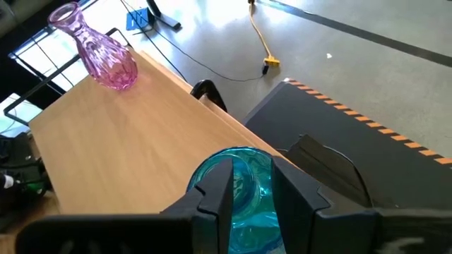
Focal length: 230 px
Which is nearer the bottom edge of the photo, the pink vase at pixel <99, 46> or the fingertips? The fingertips are closer to the bottom edge than the pink vase at pixel <99, 46>.
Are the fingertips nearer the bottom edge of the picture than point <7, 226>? No.
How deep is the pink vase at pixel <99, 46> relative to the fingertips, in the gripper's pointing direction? I'd say 20.7 cm.
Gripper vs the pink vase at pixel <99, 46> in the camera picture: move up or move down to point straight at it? Up in the wrist-cam view.
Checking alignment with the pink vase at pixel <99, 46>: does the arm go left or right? Going by the photo, left.
